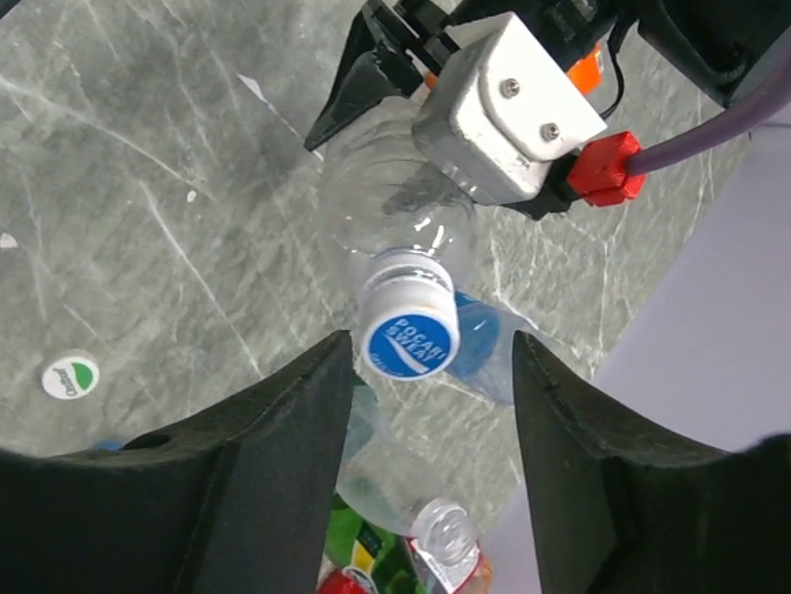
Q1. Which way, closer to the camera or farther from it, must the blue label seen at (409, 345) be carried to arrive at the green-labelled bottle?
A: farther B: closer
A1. A

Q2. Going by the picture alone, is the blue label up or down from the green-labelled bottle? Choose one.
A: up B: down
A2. A

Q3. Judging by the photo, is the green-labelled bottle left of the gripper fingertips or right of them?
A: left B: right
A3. A

